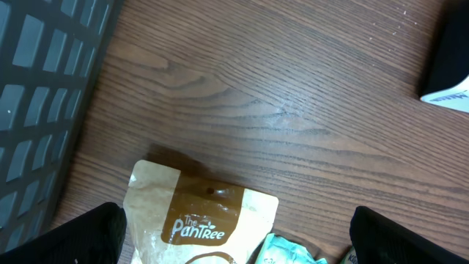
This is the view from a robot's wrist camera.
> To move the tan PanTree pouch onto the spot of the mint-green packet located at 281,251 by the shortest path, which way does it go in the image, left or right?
right
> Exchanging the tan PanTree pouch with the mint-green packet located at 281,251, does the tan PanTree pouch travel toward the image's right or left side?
right
